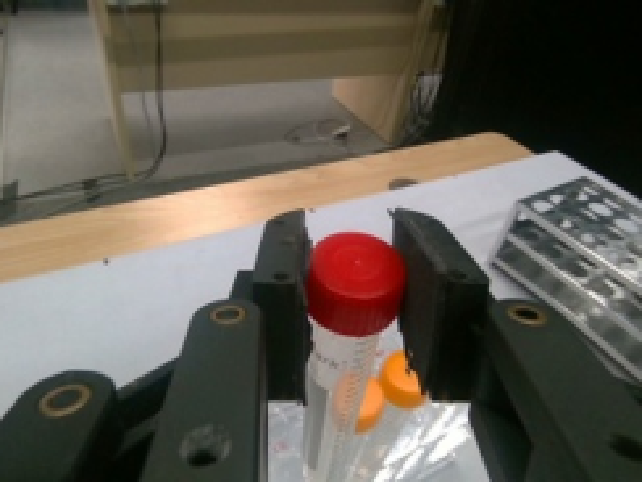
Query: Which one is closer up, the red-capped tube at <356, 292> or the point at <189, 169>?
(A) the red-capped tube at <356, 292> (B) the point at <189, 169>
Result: A
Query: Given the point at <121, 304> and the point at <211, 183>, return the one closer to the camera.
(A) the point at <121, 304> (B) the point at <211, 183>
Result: A
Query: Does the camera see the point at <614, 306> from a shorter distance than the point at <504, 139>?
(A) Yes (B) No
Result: A
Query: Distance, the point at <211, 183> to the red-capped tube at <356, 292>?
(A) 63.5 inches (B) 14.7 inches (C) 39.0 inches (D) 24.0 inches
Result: A
